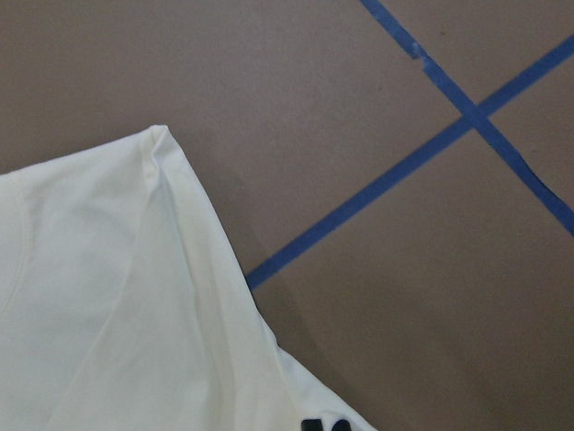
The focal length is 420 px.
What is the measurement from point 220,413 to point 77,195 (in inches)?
6.61

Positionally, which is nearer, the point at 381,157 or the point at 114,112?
the point at 381,157

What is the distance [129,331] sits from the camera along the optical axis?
265mm

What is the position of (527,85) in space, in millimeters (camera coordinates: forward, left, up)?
(264, -150, 81)

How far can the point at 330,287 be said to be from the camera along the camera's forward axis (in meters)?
0.258

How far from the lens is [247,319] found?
24.8cm

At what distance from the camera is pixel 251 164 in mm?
283

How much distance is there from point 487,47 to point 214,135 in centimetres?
18.8

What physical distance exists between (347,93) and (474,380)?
0.190 meters

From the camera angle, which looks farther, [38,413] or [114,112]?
[114,112]

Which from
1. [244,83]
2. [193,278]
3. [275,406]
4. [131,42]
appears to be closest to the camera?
[275,406]

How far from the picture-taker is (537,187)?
0.250 metres

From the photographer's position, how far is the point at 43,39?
33.4cm

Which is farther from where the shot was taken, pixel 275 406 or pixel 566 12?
pixel 566 12

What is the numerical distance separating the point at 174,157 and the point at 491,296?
0.693 feet

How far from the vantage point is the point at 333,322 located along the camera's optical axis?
0.254m

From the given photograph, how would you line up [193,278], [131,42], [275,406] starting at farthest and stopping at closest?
[131,42] → [193,278] → [275,406]

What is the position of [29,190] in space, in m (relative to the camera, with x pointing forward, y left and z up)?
(0.296, 0.179, 0.017)

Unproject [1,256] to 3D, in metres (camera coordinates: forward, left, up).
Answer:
(0.296, 0.199, -0.029)

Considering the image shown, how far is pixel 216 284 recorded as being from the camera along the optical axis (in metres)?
0.257

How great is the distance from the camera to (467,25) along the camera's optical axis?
0.278 meters

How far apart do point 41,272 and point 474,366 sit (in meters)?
0.278

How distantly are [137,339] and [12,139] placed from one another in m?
0.184
